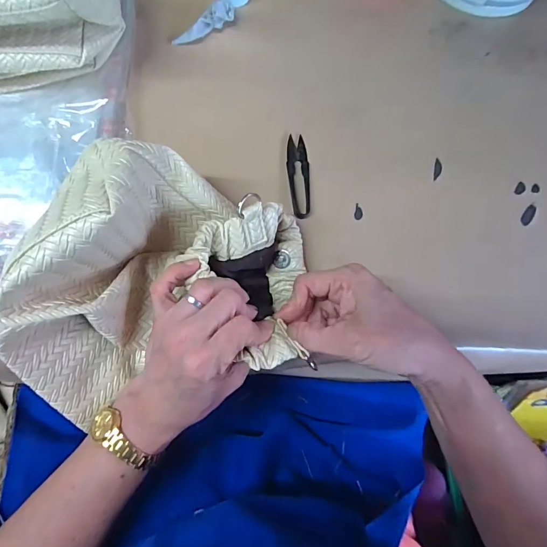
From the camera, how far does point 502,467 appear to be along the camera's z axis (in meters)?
0.297

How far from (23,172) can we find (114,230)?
0.197 m

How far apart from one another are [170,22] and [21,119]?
227 millimetres

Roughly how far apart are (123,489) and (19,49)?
41.0cm

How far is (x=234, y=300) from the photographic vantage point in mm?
284

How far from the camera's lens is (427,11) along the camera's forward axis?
1.664 ft

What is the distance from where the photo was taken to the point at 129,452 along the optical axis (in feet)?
0.958

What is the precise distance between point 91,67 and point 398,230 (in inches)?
15.14

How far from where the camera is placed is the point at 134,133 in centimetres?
38.0

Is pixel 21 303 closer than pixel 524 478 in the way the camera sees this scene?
Yes

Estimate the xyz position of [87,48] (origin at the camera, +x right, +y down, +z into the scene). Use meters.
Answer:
(-0.192, -0.232, 0.339)

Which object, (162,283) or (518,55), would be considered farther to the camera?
(518,55)

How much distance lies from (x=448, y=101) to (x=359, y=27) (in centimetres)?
14.9

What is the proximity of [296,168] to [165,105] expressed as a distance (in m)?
0.167

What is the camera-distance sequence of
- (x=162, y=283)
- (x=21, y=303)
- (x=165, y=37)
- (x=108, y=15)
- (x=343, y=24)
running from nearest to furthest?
(x=21, y=303) < (x=162, y=283) < (x=108, y=15) < (x=165, y=37) < (x=343, y=24)

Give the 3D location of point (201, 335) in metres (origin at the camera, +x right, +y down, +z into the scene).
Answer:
(-0.053, 0.043, 0.274)

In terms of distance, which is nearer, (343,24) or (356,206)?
(356,206)

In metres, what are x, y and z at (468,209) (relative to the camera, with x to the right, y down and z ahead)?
(0.205, -0.073, 0.435)

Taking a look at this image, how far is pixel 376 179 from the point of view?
16.65 inches

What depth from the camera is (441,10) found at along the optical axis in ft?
1.672

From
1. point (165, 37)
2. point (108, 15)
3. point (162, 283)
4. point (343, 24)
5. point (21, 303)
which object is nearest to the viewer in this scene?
point (21, 303)

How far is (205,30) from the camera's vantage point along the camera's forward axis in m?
0.427

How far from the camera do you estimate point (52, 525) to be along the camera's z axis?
0.280 meters
